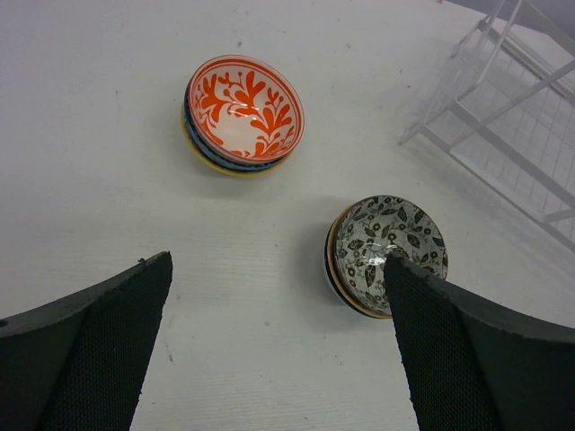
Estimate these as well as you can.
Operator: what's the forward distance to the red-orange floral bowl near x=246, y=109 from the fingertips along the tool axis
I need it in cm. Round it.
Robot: 26 centimeters.
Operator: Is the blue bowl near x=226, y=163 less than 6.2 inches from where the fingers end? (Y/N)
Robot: N.
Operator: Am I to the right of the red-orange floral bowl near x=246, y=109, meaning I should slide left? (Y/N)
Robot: Y.
